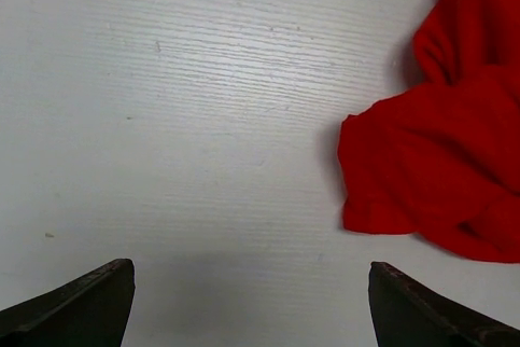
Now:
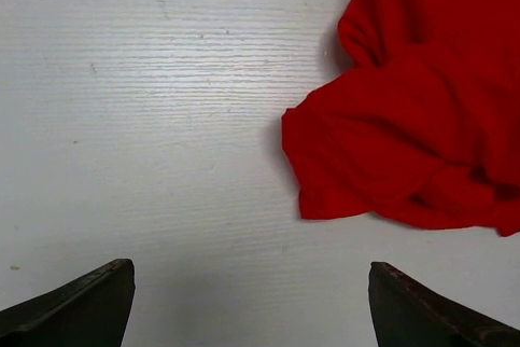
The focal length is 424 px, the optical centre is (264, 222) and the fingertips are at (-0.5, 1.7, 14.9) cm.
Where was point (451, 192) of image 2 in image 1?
[506, 224]
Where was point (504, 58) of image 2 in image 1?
out of view
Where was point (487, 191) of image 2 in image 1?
out of view
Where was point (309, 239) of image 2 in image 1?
[347, 251]
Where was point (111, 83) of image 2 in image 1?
[173, 64]
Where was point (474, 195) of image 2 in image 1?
out of view
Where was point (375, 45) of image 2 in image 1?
[450, 62]
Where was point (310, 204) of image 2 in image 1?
[355, 216]
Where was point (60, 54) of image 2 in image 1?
[128, 27]
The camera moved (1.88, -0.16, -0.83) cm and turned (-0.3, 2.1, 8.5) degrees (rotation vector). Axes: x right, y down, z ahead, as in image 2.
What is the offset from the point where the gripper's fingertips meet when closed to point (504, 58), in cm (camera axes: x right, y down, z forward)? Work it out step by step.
Same point in image 1: out of view, so can't triangulate
Estimated depth ≈ 24.9 cm
Right of the camera ≈ 14.3 cm
Down from the camera ≈ -9.8 cm
Offset = (right, down, depth) − fingertips = (14.3, -9.8, 24.9) − (-0.5, 1.7, 14.9) = (14.8, -11.5, 10.0) cm
Between the fingers? no
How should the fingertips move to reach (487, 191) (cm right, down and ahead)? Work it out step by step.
Same point in image 1: out of view, so can't triangulate
Estimated depth ≈ 30.0 cm
Right of the camera ≈ 15.9 cm
Down from the camera ≈ -2.3 cm
Offset = (right, down, depth) − fingertips = (15.9, -2.3, 30.0) − (-0.5, 1.7, 14.9) = (16.4, -4.0, 15.1) cm
Between the fingers? no
